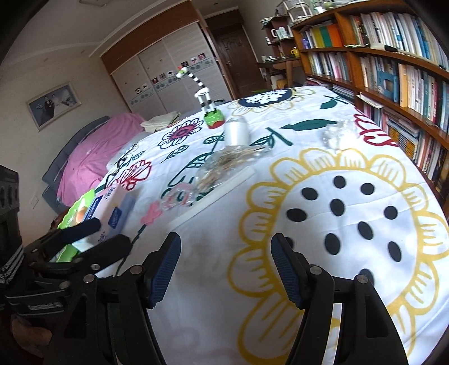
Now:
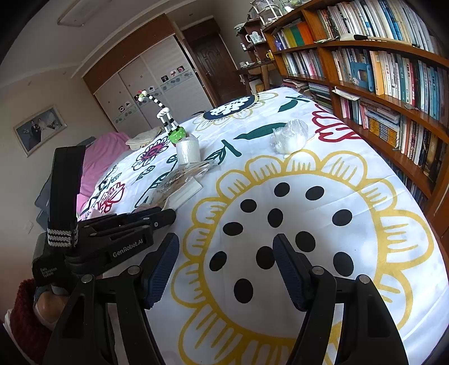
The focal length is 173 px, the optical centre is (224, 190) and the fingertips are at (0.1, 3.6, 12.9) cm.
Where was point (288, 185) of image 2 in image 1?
[344, 178]
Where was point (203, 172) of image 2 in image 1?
[256, 156]
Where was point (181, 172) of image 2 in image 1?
[233, 153]
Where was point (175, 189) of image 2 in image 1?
[226, 170]
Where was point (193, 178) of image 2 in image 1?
[245, 160]
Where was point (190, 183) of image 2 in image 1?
[242, 166]
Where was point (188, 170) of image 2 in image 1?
[242, 152]
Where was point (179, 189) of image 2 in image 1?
[230, 170]
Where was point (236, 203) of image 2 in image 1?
[297, 190]
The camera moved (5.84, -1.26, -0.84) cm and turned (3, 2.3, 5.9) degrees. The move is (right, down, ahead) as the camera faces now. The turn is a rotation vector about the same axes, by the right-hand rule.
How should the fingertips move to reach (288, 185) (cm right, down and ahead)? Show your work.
In image 1: (344, 178)
Lens distortion: too large to triangulate
Estimated depth ≈ 17.4 cm
Right of the camera ≈ 6.7 cm
Down from the camera ≈ -0.6 cm
Offset = (right, down, depth) - fingertips = (6.7, -0.6, 17.4) - (0.1, 3.6, 12.9) = (6.6, -4.2, 4.5) cm
Between the fingers? no
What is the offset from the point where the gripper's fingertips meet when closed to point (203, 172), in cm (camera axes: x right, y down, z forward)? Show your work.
In image 1: (256, 156)
Lens distortion: small
Without the rotation = (256, 156) rotated by (-3, -2.3, -5.9) degrees = (245, 163)
Shift in x = 245 - 203 = 42 px
Pixels from centre = 245 - 224 = 21 px
Depth = (focal length × move right - pixels from centre × move ahead) / shift = (173 × 5.84 - 21 × (-0.84)) / 42 = (1010.32 - (-17.64)) / 42 = 1027.96 / 42 = 24.5 cm
Right of the camera = (x - centre x) × depth / focal length = (203 - 224) × 24.5 / 173 = -3.0 cm
Down from the camera = (y - centre y) × depth / focal length = (172 - 190) × 24.5 / 173 = -2.5 cm
Offset = (right, down, depth) - fingertips = (-3.0, -2.5, 24.5) - (0.1, 3.6, 12.9) = (-3.1, -6.1, 11.6) cm
Between the fingers? no
